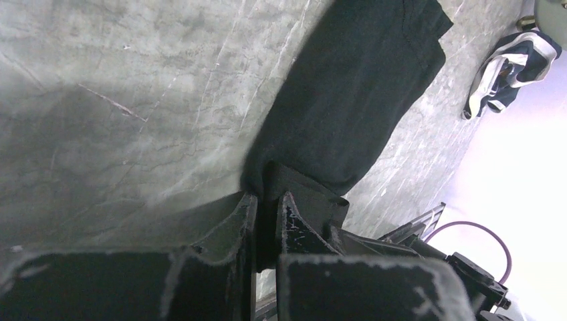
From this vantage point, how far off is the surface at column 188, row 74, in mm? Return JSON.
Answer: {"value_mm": 101}
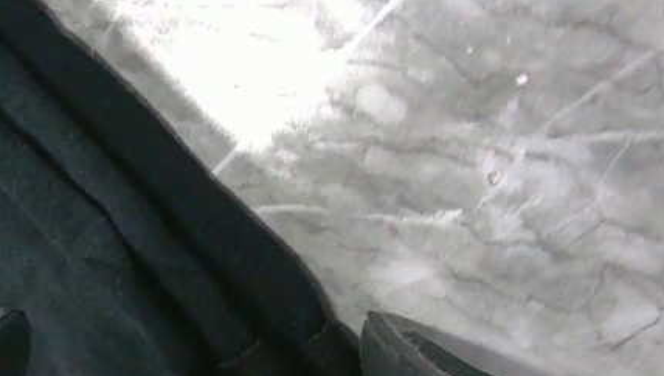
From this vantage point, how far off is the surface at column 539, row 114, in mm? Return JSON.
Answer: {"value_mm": 127}
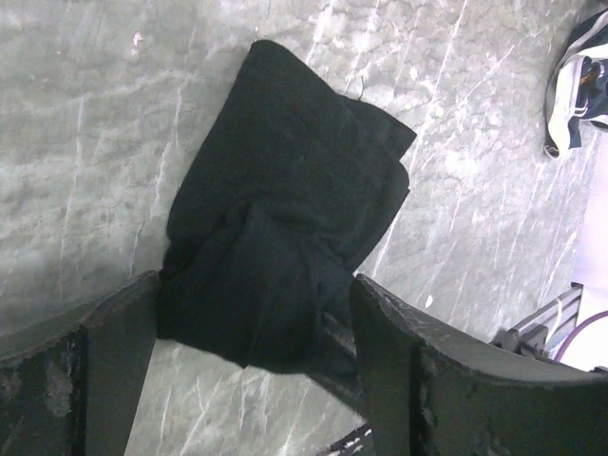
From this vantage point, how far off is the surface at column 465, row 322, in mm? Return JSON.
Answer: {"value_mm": 367}
